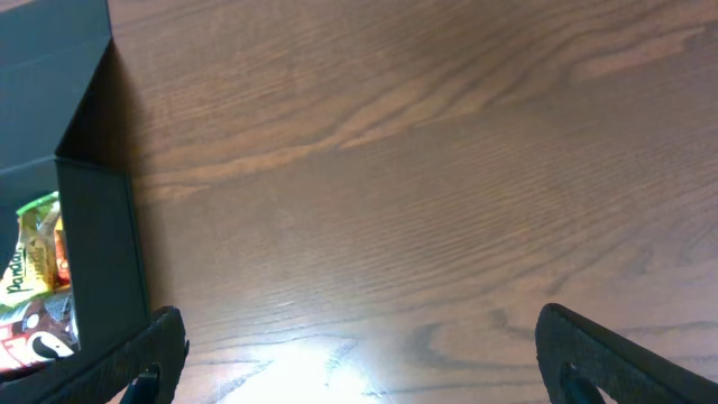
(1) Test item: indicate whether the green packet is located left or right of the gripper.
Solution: left
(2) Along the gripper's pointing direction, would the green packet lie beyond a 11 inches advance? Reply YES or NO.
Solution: NO
